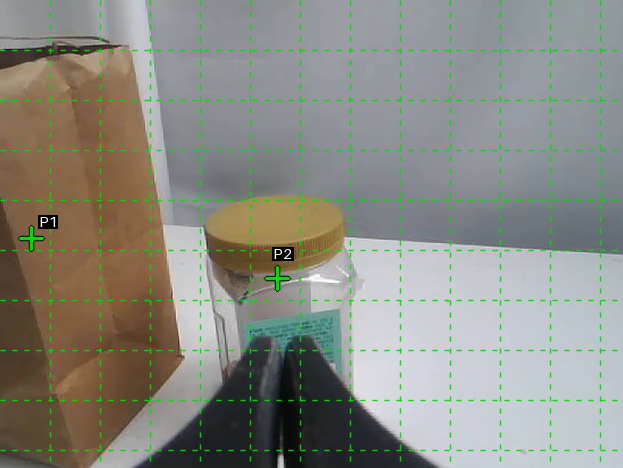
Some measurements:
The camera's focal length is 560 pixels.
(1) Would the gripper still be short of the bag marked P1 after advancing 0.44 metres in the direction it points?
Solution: No.
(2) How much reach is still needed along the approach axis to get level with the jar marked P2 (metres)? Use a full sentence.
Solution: Projected onto the approach axis, the distance from the fingertips to the jar marked P2 comes to 0.215 metres.
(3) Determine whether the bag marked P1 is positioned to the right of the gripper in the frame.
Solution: No.
